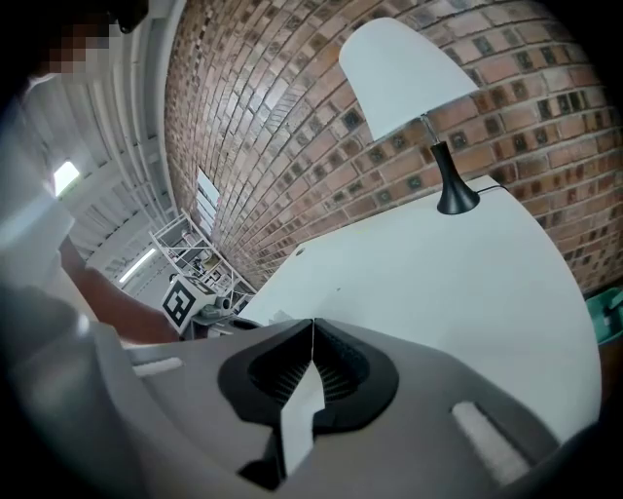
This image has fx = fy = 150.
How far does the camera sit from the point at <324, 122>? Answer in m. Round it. Depth: 0.36 m.
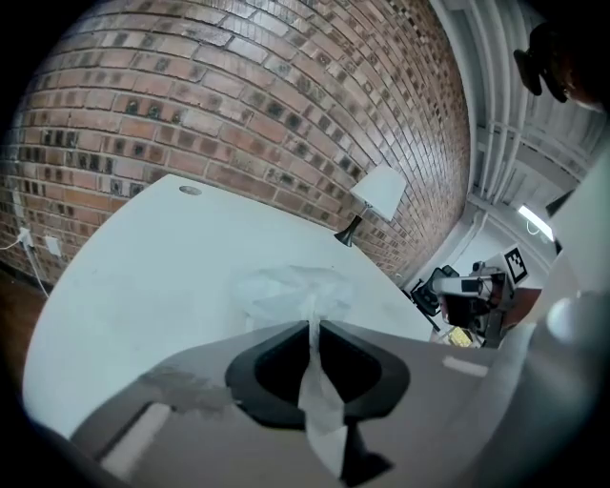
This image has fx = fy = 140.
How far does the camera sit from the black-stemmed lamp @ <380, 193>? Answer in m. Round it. Depth: 0.49 m.
